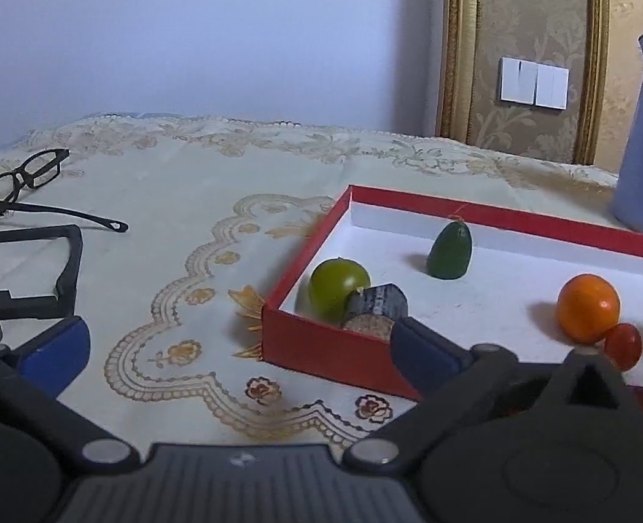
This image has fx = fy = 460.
am i right that the green round fruit located at (339, 287) is further from camera than the red box located at (319, 352)
Answer yes or no.

yes

Estimate the distance between the camera and the dark green avocado located at (451, 251).

about 30.2 centimetres

What distance separates the small red tomato located at (623, 344) from the camera?

about 22.1 centimetres

Give the 3D distance separating the green round fruit located at (339, 287) and the surface at (139, 131).

about 50.3 centimetres

What's the depth of the surface at (139, 131) in this frame?

about 61.7 centimetres

camera to the surface at (296, 225) distance pls

about 37.2 centimetres

